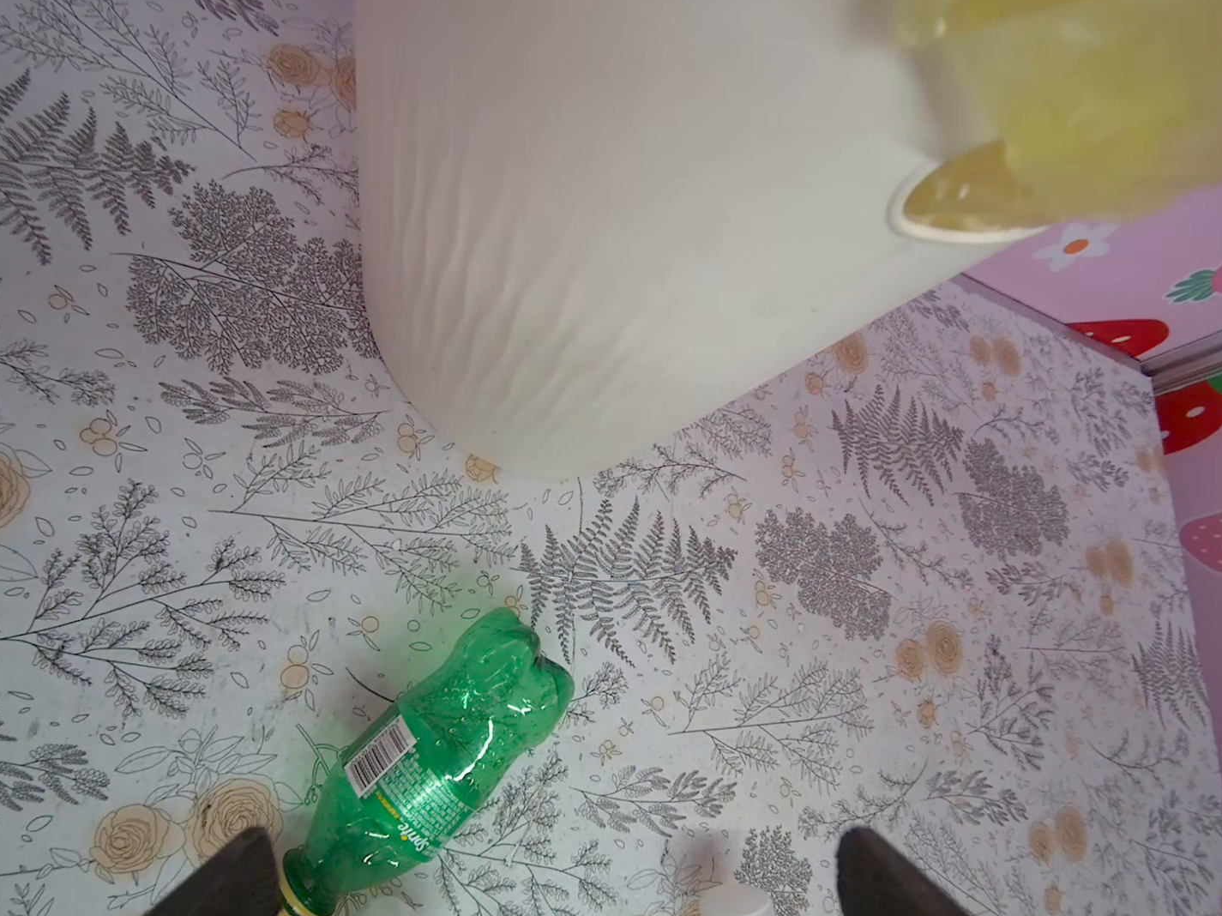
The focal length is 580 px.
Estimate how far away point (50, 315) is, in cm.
28.2
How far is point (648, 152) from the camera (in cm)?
12.8
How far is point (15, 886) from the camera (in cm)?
23.8
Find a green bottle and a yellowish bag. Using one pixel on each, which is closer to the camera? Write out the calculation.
Green bottle: at (423, 767), depth ~ 24.6 cm
Yellowish bag: at (1137, 94), depth ~ 8.6 cm
Comparison: 8.6 < 24.6
Closer to the camera: yellowish bag
